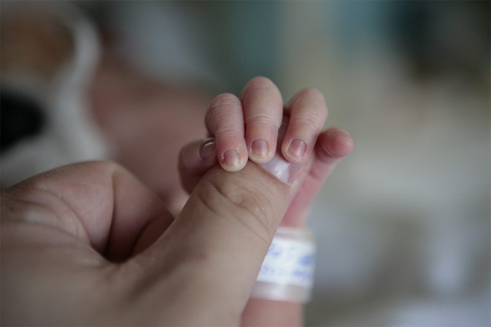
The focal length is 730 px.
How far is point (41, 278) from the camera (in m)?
0.128
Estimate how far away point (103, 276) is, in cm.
13.2
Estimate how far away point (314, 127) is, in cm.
16.8
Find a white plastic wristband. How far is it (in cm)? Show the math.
Location: (288, 267)
Endpoints: (275, 300), (301, 229)
Span in pixels = √((301 − 275)² + (300 − 229)²) = 76 px
Physical span ≈ 1.9 cm
Distance from the camera = focal length × physical span / span in pixels = 730 × 1.9 / 76 = 18.2 cm
